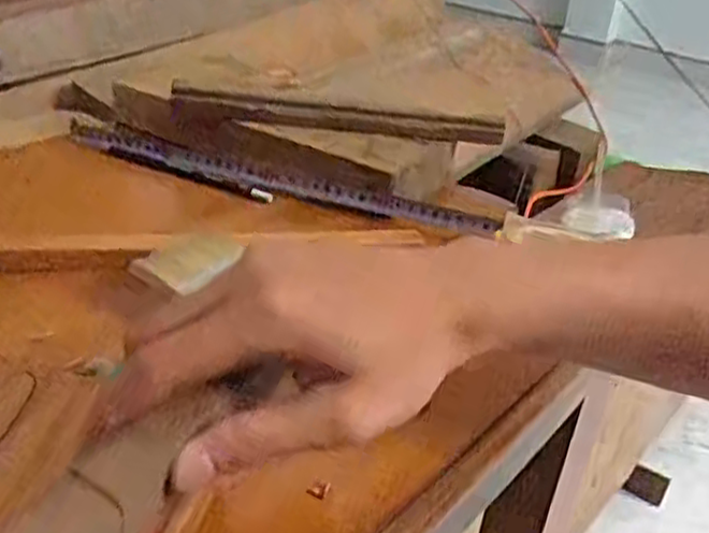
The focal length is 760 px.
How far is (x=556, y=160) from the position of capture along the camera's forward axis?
1419mm

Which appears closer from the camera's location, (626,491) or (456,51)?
(626,491)

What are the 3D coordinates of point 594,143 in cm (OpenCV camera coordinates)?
(50.0, -25.6, 157.7)

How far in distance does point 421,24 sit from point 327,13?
18.8cm

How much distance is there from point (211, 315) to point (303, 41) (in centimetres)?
136.5

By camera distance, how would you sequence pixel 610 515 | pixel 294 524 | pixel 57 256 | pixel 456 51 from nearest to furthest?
pixel 294 524, pixel 57 256, pixel 610 515, pixel 456 51

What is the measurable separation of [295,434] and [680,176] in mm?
1210

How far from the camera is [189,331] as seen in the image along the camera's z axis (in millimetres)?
266

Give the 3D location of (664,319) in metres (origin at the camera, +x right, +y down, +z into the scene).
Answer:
(0.141, 0.024, 0.344)

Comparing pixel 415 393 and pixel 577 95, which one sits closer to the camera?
pixel 415 393

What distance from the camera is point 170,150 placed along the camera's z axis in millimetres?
643

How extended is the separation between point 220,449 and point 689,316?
0.221 metres

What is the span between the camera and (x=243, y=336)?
0.851 feet

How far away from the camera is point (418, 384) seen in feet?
0.924

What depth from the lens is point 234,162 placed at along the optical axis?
2.022ft

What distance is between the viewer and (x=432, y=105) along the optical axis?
1.575 metres

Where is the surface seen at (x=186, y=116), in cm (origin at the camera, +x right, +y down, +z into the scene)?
(-14.0, -12.4, 62.9)

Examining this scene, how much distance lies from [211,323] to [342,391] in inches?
2.04

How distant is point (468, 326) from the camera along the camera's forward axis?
0.985 feet

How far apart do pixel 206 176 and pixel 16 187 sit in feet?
0.470

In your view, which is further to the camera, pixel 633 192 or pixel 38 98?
pixel 633 192

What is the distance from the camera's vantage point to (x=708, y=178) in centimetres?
133.8

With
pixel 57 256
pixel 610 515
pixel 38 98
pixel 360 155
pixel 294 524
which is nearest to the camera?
pixel 294 524
